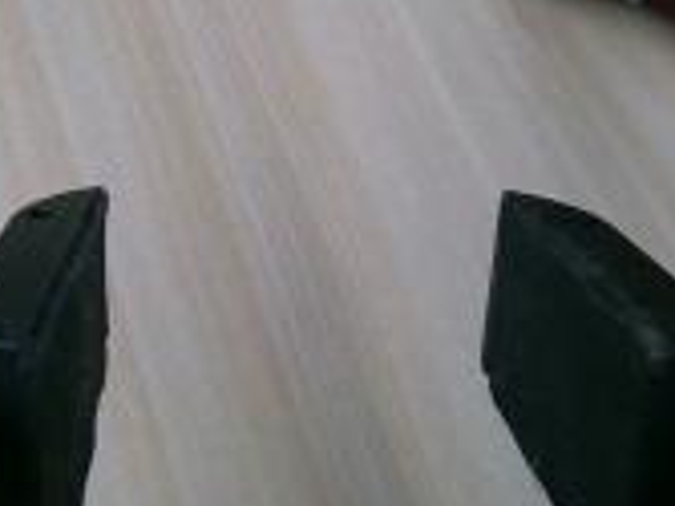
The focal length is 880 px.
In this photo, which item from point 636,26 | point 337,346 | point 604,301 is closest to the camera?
point 604,301

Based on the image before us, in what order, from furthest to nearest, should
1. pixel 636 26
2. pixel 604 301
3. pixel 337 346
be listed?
1. pixel 636 26
2. pixel 337 346
3. pixel 604 301

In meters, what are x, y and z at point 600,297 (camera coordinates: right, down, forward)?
(0.023, 0.004, 0.085)

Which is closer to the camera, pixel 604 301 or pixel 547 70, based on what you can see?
pixel 604 301

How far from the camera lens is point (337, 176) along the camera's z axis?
0.622 ft

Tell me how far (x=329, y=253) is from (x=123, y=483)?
6.2 centimetres

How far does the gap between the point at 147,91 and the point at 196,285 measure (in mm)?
45

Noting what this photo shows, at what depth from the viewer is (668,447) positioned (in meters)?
0.08

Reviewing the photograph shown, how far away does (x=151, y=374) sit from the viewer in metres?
0.18

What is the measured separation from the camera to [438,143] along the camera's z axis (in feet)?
0.63

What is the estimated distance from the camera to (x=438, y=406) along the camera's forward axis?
0.18 metres

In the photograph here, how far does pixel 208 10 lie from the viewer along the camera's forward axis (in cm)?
19.5

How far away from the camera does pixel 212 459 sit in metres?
0.17

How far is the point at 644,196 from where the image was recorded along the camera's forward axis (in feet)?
0.64

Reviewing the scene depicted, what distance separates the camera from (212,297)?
0.18 metres

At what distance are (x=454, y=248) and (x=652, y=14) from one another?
7.2cm

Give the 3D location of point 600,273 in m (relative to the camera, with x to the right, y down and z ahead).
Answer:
(0.024, 0.002, 0.087)

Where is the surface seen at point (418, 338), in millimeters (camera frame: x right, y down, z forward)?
(16, 17, 184)

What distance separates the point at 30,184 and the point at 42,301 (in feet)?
0.37

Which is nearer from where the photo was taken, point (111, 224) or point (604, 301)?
point (604, 301)

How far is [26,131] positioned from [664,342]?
0.15 metres

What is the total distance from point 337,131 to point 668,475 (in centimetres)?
12.4

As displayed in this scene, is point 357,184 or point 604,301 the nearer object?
point 604,301
